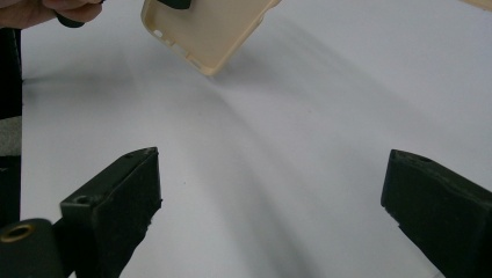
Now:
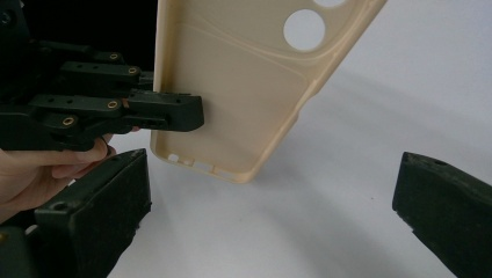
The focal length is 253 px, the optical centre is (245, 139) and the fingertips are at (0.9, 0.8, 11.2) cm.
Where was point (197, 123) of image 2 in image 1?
[185, 3]
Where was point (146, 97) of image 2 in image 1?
out of view
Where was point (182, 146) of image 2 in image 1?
[166, 24]
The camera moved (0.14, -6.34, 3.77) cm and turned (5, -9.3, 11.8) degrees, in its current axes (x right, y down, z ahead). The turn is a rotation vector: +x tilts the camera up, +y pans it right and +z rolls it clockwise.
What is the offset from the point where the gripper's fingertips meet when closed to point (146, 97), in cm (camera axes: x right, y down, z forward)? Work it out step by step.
Same point in image 1: out of view, so can't triangulate
Depth ~ 13.4 cm
Right of the camera = (x - centre x) * depth / focal length = (146 - 245) * 13.4 / 253 = -5.2 cm
Down from the camera = (y - centre y) * depth / focal length = (97 - 139) * 13.4 / 253 = -2.2 cm
From the fingertips = (right, down, depth) - fingertips = (-5.2, -2.2, 13.4) - (0.9, 0.8, 11.2) = (-6.1, -3.0, 2.2) cm
Between the fingers? no
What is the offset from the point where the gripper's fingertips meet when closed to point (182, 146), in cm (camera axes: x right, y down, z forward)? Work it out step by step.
Same point in image 1: (166, 24)
Lens distortion: small
With the camera's turn undone = (166, 24) rotated by (-5, 9.3, -11.8) degrees = (193, 67)
Disparity in y = 67 - 146 = -79 px
Pixels from centre = 67 - 139 = -72 px
Depth = (focal length * move down - pixels from centre * move ahead) / disparity = (253 * (-6.34) - (-72) * 3.77) / (-79) = (-1604.02 - (-271.44)) / (-79) = -1332.58 / (-79) = 16.9 cm
Right of the camera = (x - centre x) * depth / focal length = (182 - 245) * 16.9 / 253 = -4.2 cm
Down from the camera = (y - centre y) * depth / focal length = (146 - 139) * 16.9 / 253 = 0.5 cm
From the fingertips = (right, down, depth) - fingertips = (-4.2, 0.5, 16.9) - (0.9, 0.8, 11.2) = (-5.1, -0.3, 5.7) cm
Between the fingers? no
